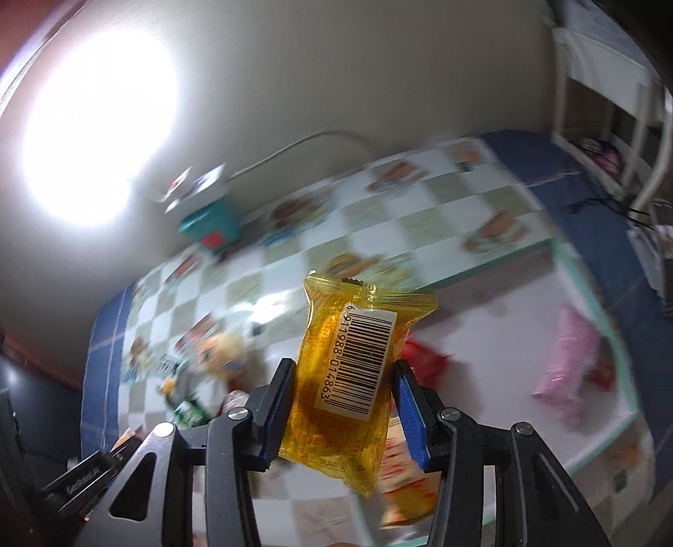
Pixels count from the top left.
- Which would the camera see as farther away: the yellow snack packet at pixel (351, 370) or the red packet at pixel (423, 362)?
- The red packet.
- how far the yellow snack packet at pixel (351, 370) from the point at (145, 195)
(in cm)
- 44.7 centimetres.
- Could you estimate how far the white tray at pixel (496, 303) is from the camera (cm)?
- 24.4 centimetres.
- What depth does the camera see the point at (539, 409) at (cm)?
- 17.8 centimetres.
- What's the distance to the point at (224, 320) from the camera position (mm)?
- 348 millimetres.
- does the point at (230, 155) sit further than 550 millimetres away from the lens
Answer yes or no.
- No.
